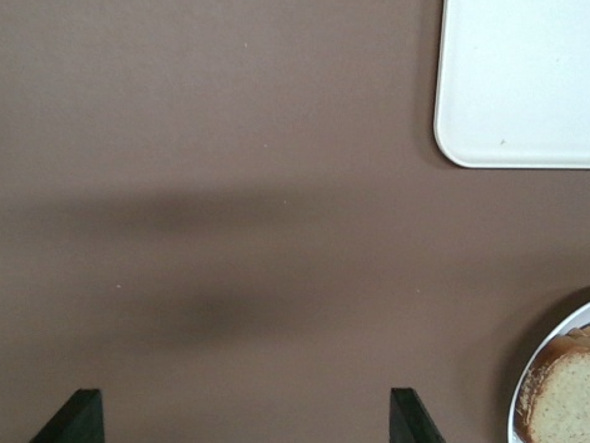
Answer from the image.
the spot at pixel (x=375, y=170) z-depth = 372 mm
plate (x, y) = (x=574, y=325)
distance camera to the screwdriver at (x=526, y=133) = Not found
